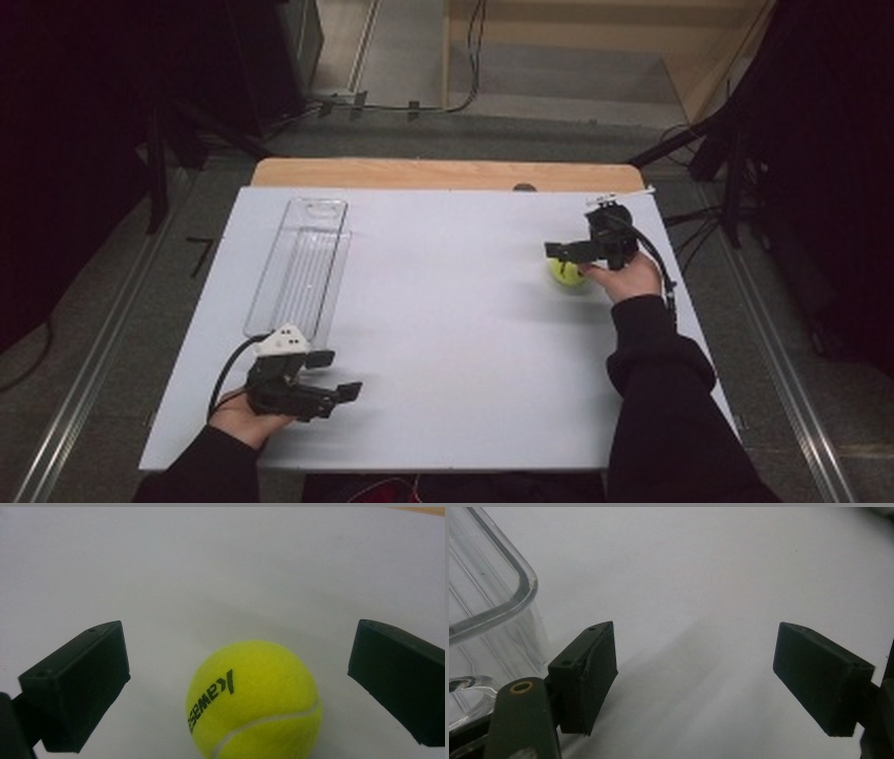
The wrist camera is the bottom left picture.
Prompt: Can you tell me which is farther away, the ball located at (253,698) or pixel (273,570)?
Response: Pixel (273,570).

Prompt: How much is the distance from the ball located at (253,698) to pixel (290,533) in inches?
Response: 6.2 inches.

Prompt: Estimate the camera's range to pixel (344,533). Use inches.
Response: 7.2 inches.

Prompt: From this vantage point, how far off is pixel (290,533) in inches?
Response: 7.5 inches.

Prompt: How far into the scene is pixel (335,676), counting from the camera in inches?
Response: 5.8 inches.

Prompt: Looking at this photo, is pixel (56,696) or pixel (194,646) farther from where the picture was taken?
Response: Pixel (194,646).

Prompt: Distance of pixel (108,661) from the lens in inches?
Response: 2.9 inches.

